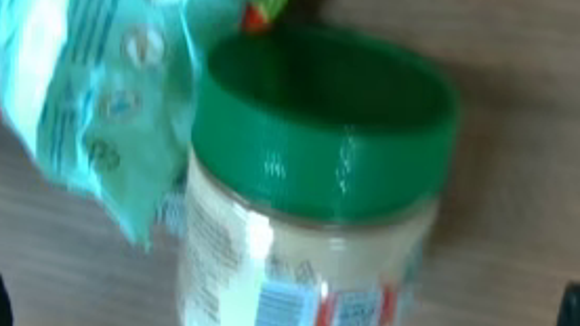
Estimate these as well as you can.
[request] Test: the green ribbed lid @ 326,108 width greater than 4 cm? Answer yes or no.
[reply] yes
